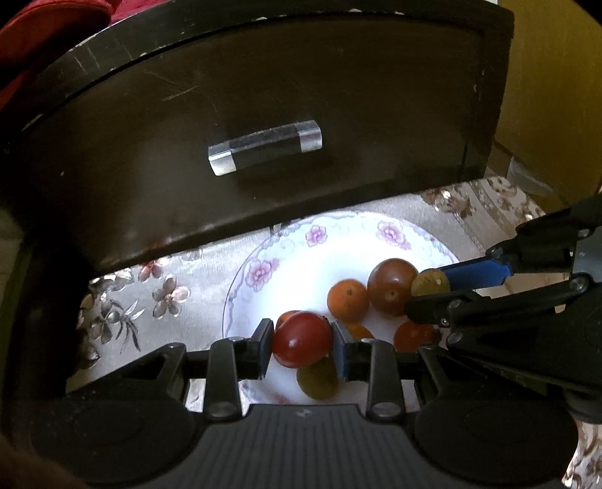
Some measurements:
Prompt: Need depth of the large dark red tomato seen at (391, 285) from the camera. Report lengths in mm.
Response: It's about 177 mm away.

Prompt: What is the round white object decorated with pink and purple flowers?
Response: It is a plate.

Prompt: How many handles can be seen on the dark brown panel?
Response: One handle

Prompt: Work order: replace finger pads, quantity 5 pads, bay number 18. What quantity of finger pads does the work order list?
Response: The work order lists 5 pads.

Prompt: If I'm looking through this camera, how far away is the greenish fruit seen at (318, 380)? Report lengths in mm.
Response: 158 mm, roughly.

Prompt: What distance separates the small red tomato seen at (414, 335) from the camera? Report lengths in mm.
Response: 168 mm from the camera.

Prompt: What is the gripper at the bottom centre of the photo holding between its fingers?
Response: It is holding a dark red tomato.

